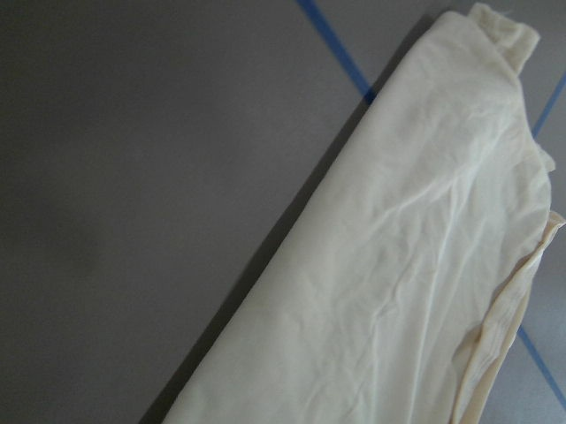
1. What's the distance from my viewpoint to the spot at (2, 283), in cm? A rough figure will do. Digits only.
17
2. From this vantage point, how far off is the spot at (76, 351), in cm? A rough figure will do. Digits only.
19
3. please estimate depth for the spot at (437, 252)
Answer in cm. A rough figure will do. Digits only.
32
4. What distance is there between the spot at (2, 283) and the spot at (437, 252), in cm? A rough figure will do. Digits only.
28
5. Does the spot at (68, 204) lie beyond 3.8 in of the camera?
Yes.
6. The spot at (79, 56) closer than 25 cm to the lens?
Yes.
